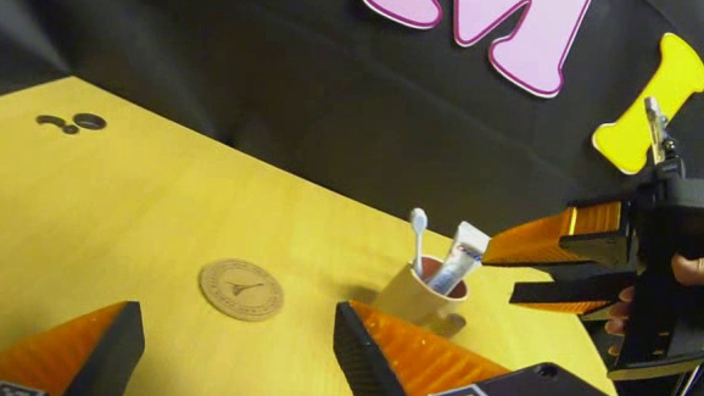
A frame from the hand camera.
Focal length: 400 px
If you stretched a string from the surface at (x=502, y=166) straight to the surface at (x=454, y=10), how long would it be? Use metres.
0.305 m.
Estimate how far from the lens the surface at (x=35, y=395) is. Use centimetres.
6.1 cm.
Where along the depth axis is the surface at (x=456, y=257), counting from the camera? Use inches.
15.1 in.
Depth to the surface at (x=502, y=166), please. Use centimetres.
65.2 cm.
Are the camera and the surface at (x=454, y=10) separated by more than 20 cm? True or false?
True.
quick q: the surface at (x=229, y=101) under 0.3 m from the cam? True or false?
False.
